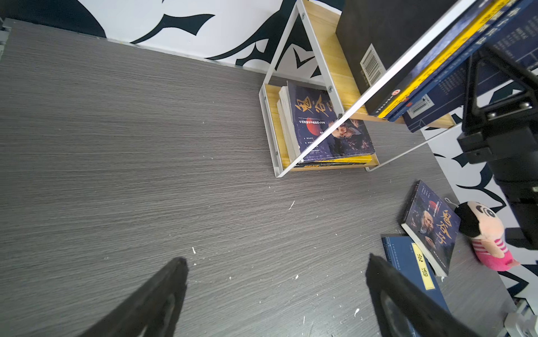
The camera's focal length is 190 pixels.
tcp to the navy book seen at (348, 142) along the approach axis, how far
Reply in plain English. Roughly 312 mm ahead of the tips.
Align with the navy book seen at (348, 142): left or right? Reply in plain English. The answer is right.
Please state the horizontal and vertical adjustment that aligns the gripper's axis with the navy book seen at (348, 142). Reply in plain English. It's 157 mm right and 56 mm down in the gripper's frame.
